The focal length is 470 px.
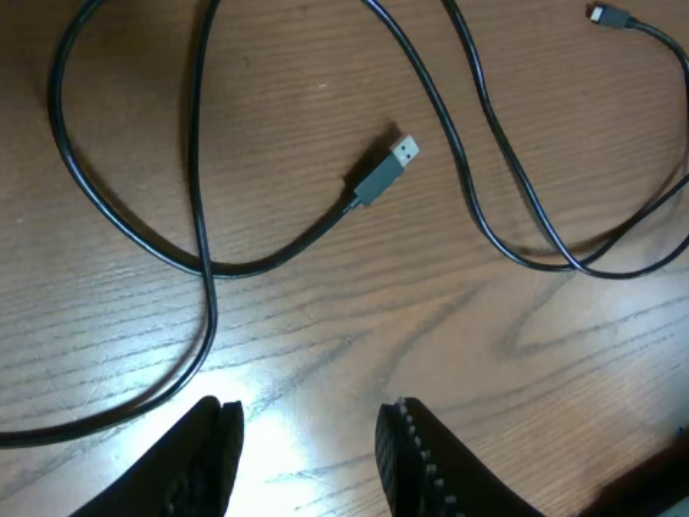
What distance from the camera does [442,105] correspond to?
248 millimetres

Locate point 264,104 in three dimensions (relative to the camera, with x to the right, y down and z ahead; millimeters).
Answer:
(-37, -71, 212)

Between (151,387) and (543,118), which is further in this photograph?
(543,118)

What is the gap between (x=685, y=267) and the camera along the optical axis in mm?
371

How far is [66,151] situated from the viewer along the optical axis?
17.4cm

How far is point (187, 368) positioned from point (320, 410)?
0.249 ft

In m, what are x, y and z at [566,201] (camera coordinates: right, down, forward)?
(0.140, -0.036, 0.305)

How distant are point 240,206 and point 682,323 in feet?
1.184

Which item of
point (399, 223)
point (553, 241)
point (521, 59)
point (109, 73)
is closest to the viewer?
point (109, 73)

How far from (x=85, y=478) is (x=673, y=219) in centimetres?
40.9

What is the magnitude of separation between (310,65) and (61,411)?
0.628 ft

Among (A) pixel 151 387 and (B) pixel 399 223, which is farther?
(B) pixel 399 223

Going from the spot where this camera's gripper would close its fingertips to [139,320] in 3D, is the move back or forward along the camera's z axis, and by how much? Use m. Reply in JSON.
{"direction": "forward", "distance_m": 0.105}

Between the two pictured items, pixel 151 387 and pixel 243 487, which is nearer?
pixel 151 387

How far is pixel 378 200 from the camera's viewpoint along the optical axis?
9.65 inches

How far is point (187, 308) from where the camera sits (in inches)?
8.21

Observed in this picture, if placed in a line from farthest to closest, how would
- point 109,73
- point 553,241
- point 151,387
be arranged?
1. point 553,241
2. point 151,387
3. point 109,73

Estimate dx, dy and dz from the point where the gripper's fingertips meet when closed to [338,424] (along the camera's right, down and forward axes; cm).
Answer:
(0.4, 5.6, 15.8)

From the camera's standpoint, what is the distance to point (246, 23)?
0.204 metres

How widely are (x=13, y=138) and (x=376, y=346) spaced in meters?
0.194

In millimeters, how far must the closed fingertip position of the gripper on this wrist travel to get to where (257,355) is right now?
137

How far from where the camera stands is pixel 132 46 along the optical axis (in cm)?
18.4

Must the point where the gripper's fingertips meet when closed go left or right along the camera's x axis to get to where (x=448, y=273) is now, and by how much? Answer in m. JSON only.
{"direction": "right", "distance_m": 0.067}

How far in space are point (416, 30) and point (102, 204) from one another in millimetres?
176

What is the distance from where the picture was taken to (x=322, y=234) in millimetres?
229

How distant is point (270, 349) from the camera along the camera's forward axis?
9.05 inches

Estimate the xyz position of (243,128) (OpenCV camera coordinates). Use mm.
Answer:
(-46, -59, 209)
